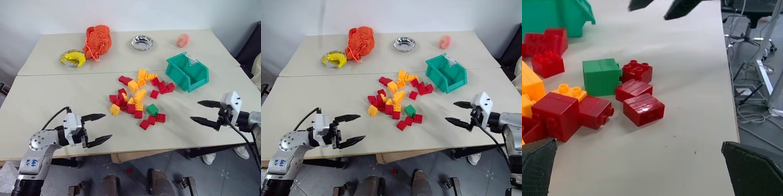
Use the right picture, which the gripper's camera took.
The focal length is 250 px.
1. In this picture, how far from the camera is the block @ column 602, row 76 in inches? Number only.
11
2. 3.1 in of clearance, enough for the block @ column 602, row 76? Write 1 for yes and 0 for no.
1
